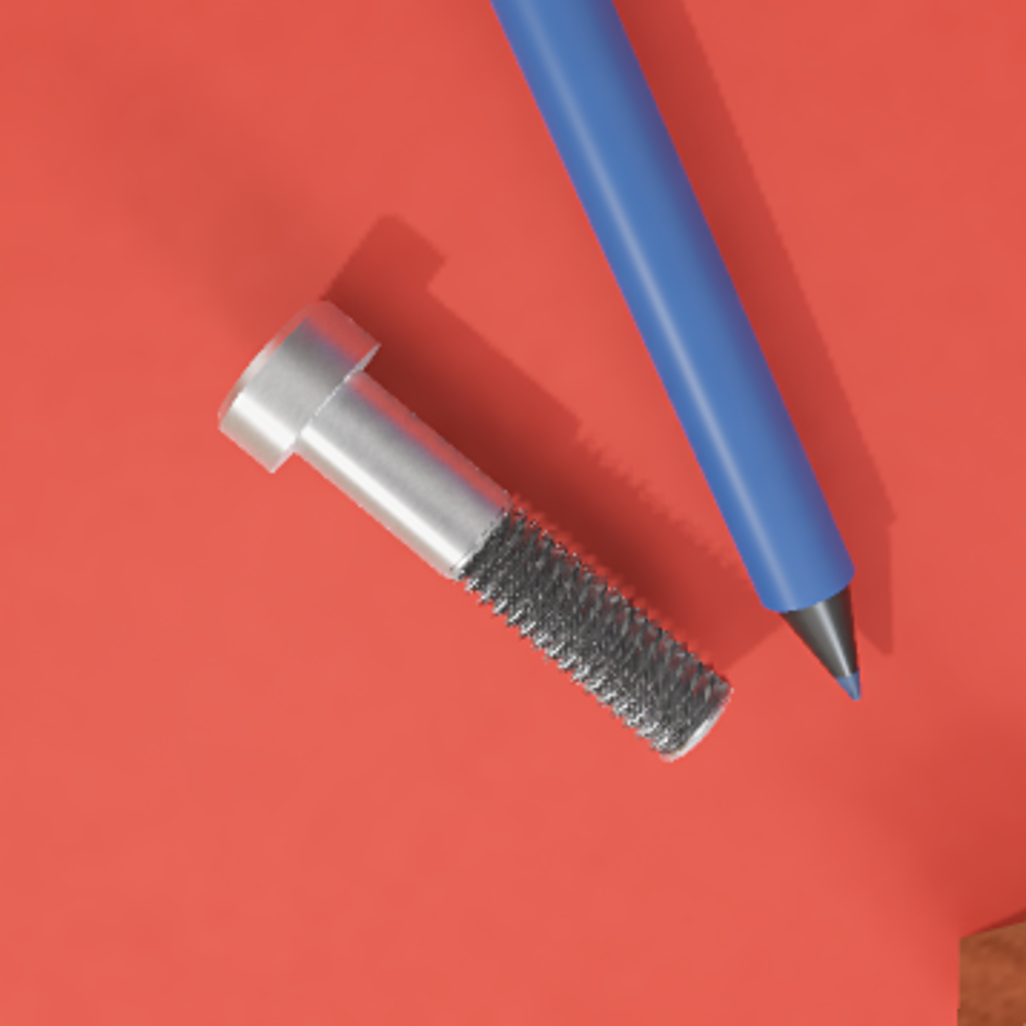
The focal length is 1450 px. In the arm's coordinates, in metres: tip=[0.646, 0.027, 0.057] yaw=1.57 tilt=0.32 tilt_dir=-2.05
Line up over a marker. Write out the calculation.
Marker: at (686, 310)
Going straight down, the gripper lands at: (639, 337)
Error right in the image ~ 0.008 m
Error up in the image ~ 0.009 m
Image right, in the arm's axes = (cos(yaw), sin(yaw)) = (cos(1.57), sin(1.57)) = (0.001, 1.000)
Image up, in the arm's axes = (-sin(yaw), cos(yaw)) = (-1.000, 0.001)
Move = error right * image right + error up * image up = 0.008 * (0.001, 1.000) + 0.009 * (-1.000, 0.001) = (-0.009, 0.008) m
Goal = tip + move = (0.646, 0.027) + (-0.009, 0.008) = (0.637, 0.035) m
Distance to move = sqrt((-0.009)**2 + 0.008**2) = 0.012 m
Lined up before moving (within 0.02 m)? 0.012 < 0.02, so yes
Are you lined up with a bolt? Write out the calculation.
Bolt: at (465, 525)
Going straight down, the gripper lands at: (639, 337)
Error right in the image ~ -0.019 m
Error up in the image ~ -0.025 m
Image right, in the arm's axes = (cos(yaw), sin(yaw)) = (cos(1.57), sin(1.57)) = (0.001, 1.000)
Image up, in the arm's axes = (-sin(yaw), cos(yaw)) = (-1.000, 0.001)
Move = error right * image right + error up * image up = -0.019 * (0.001, 1.000) + (-0.025) * (-1.000, 0.001) = (0.025, -0.019) m
Goal = tip + move = (0.646, 0.027) + (0.025, -0.019) = (0.671, 0.008) m
Distance to move = sqrt(0.025**2 + (-0.019)**2) = 0.031 m
Lined up (within 0.02 m)? 0.031 >= 0.02, so no
